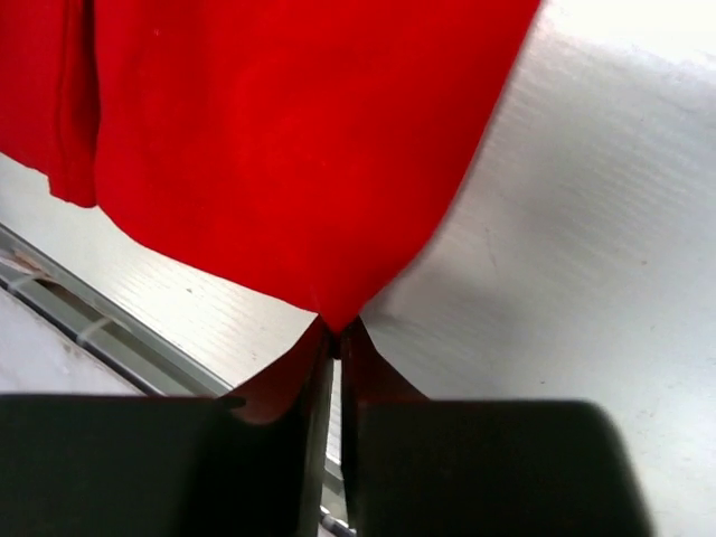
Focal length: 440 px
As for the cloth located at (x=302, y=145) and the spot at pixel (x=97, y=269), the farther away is the spot at pixel (x=97, y=269).
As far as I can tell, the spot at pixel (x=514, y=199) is 11.2 cm from the camera.
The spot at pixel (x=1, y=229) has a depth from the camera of 22.1 cm.
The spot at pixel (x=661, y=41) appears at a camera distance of 8.7 cm.
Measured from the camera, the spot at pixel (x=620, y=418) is 12.3 cm away.
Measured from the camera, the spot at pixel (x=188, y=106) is 13.1 cm away.
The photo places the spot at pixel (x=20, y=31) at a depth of 14.5 cm.
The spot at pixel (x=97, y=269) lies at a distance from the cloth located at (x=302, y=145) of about 13.4 cm.
